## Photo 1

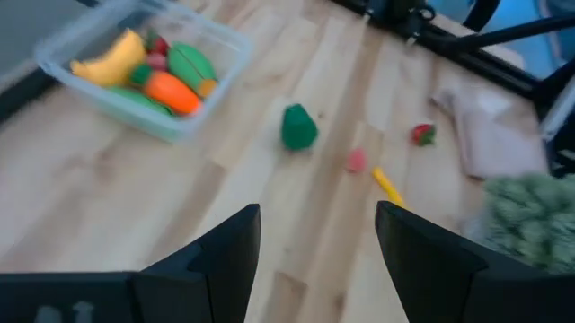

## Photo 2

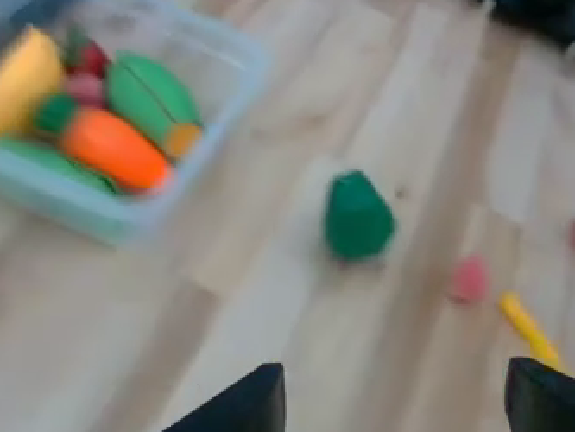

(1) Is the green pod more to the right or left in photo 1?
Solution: left
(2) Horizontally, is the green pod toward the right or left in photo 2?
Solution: left
